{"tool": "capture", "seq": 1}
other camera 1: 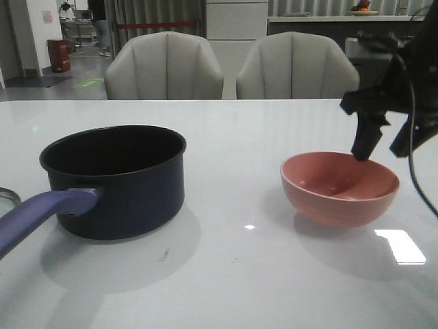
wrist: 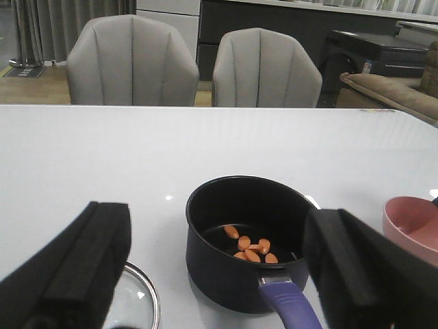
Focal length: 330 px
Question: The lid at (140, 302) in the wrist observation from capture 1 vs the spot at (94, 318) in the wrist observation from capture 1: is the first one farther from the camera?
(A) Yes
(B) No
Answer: (A)

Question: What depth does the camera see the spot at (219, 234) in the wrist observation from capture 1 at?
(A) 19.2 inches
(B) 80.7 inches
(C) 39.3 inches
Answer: (A)

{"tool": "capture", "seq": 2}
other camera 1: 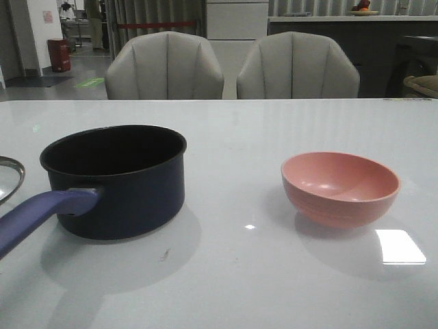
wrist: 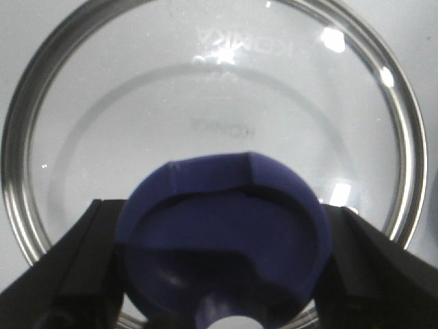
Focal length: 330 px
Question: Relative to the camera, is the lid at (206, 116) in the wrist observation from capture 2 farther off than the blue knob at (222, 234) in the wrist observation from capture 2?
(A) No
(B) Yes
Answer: (B)

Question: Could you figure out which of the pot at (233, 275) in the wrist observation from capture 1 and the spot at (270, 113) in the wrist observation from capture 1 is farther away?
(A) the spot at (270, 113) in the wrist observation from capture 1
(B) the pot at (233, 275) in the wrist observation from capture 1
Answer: (A)

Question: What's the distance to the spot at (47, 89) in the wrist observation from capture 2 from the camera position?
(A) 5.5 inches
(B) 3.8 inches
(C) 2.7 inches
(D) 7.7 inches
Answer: (A)

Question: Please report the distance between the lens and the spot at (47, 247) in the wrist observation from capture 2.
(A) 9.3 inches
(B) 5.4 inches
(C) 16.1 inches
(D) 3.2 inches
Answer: (B)

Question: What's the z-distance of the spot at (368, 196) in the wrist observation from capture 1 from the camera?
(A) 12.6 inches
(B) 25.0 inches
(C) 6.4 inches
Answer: (B)

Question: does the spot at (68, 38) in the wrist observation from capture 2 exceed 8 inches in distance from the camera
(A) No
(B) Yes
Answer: (A)

